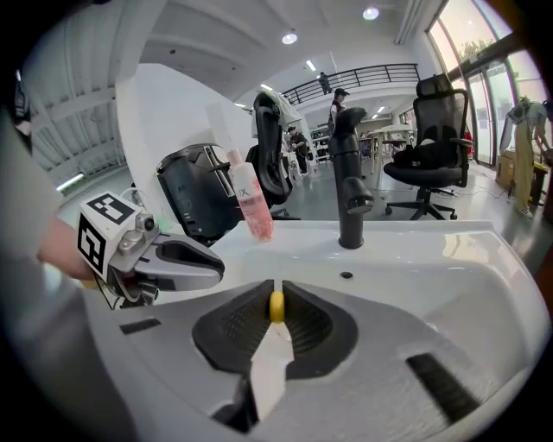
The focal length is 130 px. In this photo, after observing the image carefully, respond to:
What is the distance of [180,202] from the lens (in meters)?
1.154

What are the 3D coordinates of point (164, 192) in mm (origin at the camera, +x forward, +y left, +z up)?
(1143, 1257, 268)

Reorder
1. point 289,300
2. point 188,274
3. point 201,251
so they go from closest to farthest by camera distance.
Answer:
1. point 289,300
2. point 188,274
3. point 201,251

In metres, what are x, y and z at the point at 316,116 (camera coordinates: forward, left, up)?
(4.288, -1.471, 3.926)

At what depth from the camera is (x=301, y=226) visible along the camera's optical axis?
0.320m

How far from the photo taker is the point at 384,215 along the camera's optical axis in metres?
1.000

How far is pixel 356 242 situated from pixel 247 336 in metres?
0.212

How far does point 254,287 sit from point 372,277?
0.634 ft

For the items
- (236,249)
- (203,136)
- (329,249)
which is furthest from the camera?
(203,136)

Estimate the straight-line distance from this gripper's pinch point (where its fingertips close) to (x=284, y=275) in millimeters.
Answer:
175

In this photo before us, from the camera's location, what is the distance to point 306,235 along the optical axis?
0.288 m

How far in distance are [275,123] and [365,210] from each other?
103.4 cm

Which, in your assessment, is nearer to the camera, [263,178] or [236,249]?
[236,249]

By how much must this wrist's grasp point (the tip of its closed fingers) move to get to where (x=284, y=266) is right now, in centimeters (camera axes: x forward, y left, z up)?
(15.3, -1.8, -5.0)

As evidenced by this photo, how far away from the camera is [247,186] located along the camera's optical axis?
10.15 inches

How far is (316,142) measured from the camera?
4.842 meters

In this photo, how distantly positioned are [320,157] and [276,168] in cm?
475.4

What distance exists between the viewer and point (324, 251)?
0.757ft

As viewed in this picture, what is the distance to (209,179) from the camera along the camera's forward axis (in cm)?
116.9

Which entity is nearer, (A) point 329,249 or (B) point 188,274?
(B) point 188,274

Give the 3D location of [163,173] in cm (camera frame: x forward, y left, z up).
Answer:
(106.8, 121.7, 45.9)

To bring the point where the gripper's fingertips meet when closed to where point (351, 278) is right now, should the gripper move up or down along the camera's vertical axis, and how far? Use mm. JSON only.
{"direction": "down", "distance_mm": 53}

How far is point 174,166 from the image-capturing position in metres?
0.976

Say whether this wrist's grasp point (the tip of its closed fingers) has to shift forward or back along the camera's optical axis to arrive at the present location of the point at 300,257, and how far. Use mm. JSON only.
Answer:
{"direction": "forward", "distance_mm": 135}

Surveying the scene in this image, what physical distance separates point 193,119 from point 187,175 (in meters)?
1.927

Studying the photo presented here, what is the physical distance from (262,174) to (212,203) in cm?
64.1

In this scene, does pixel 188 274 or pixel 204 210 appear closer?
pixel 188 274
